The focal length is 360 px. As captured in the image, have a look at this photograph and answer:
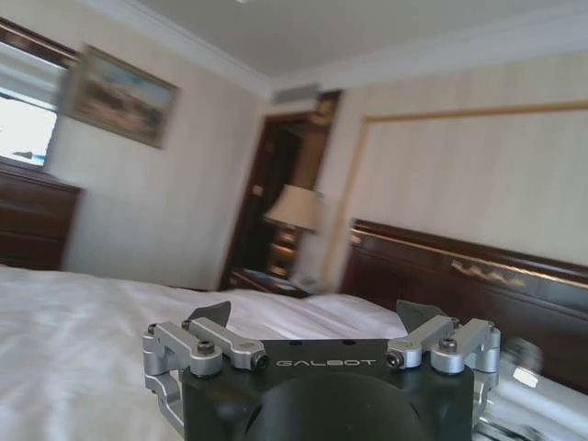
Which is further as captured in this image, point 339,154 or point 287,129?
point 287,129

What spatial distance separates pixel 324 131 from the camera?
10.636ft

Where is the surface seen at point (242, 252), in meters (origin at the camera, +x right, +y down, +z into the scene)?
(-0.600, 0.305, 4.122)

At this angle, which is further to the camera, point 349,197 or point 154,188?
point 154,188

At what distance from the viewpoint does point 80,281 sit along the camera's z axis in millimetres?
1317

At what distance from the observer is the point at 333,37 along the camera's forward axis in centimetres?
282.9

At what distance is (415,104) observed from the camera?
8.417 ft

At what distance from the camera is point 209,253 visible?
158.35 inches

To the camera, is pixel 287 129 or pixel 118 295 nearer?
pixel 118 295

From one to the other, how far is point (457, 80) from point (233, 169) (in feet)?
7.984

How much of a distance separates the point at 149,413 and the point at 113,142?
3.062 m

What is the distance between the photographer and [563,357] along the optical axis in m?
1.648

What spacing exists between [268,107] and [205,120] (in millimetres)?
755

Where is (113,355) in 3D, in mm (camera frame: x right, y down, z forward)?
(-430, 307, 852)

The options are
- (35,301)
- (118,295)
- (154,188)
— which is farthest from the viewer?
(154,188)

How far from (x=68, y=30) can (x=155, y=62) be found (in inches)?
27.23

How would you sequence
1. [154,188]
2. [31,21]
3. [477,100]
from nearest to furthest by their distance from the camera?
[477,100]
[31,21]
[154,188]

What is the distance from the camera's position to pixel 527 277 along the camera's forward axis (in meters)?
1.805

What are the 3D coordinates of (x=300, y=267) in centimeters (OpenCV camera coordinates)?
(5.1, 37.0, 315.8)

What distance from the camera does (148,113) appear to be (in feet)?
10.986

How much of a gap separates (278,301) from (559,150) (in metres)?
1.613

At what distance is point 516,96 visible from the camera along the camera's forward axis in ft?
6.713

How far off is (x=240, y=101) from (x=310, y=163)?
1242 mm
